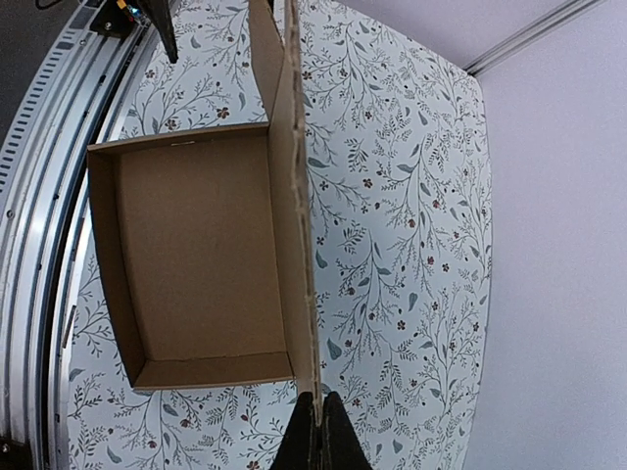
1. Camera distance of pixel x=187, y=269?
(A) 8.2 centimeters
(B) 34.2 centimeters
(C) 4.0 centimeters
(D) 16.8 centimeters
B
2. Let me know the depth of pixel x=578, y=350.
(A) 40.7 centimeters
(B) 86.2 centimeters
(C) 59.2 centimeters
A
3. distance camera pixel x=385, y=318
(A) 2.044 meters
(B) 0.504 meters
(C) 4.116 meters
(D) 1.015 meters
B
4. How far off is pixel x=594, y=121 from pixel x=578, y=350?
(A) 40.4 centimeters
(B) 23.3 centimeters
A
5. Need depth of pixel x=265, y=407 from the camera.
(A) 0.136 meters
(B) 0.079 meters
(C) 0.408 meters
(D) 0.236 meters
C
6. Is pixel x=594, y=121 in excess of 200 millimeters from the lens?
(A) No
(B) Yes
B
